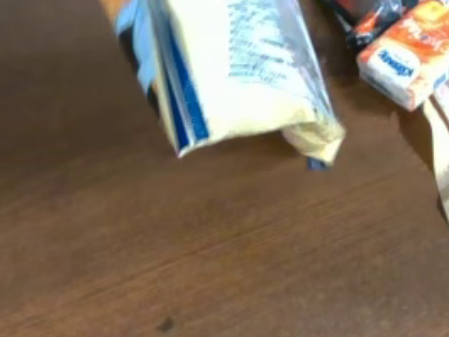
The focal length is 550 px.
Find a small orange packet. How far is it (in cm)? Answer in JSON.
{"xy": [431, 43], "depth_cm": 37.6}
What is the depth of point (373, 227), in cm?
33.7
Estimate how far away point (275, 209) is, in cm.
32.9
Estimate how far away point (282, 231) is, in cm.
32.2
